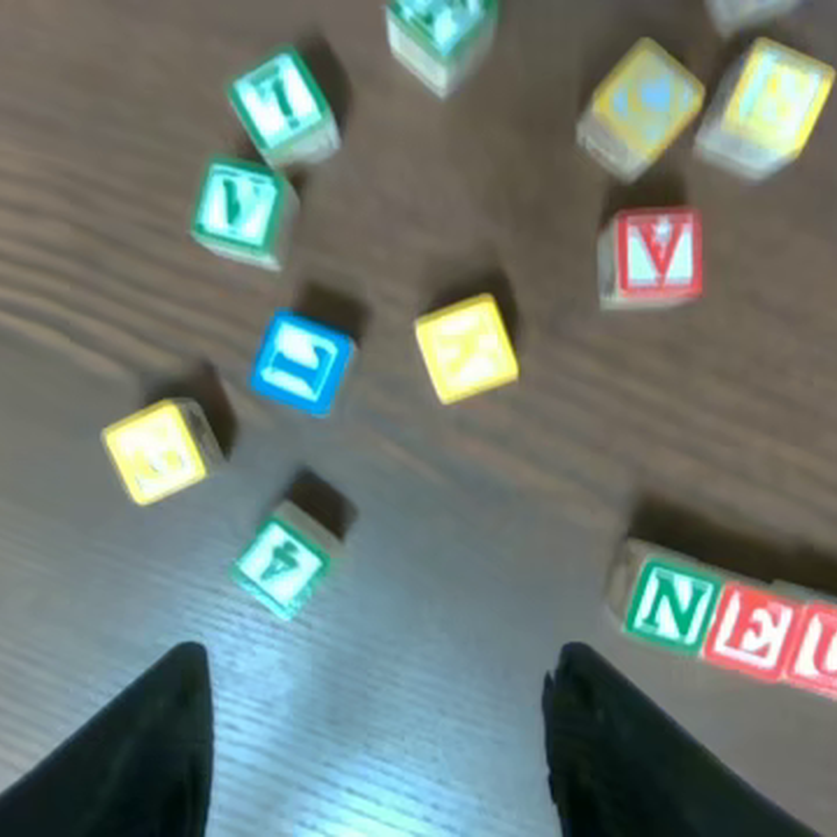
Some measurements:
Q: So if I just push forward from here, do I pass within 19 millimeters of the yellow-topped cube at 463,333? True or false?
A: False.
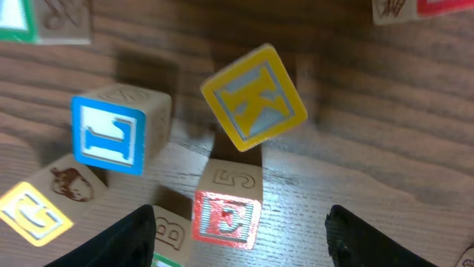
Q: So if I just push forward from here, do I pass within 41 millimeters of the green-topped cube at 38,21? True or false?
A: False.
